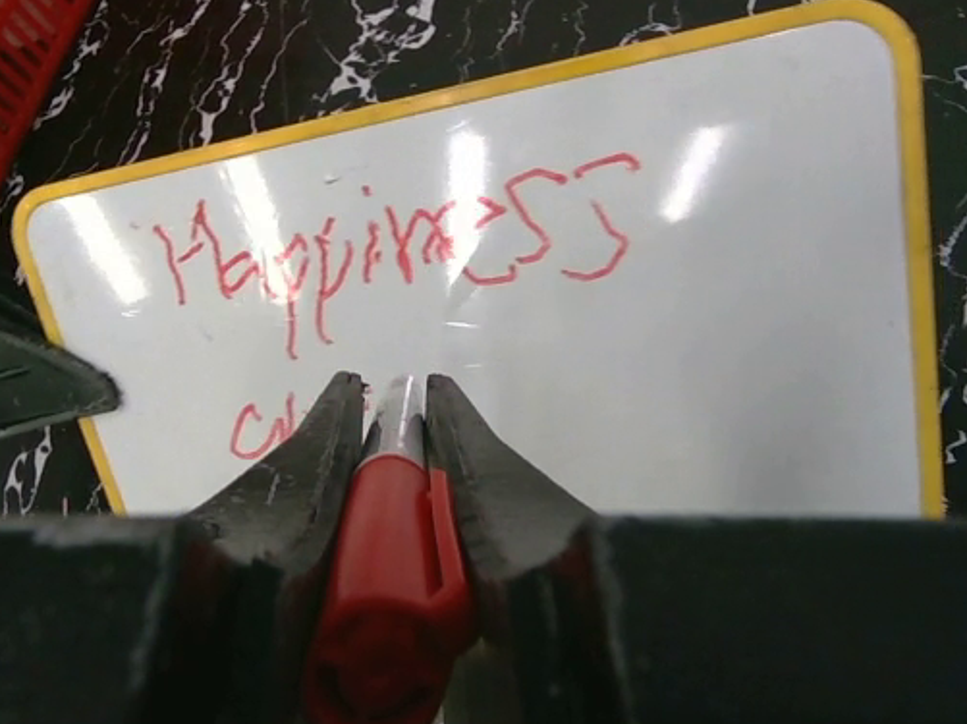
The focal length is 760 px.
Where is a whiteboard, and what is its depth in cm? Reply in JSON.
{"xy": [655, 246], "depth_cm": 22.8}
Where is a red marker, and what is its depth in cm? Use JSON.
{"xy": [396, 622], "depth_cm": 6.6}
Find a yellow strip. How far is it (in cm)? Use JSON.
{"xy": [844, 8], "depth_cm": 20.1}
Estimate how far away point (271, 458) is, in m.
0.099
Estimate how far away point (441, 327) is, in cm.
25.0
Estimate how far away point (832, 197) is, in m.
0.213
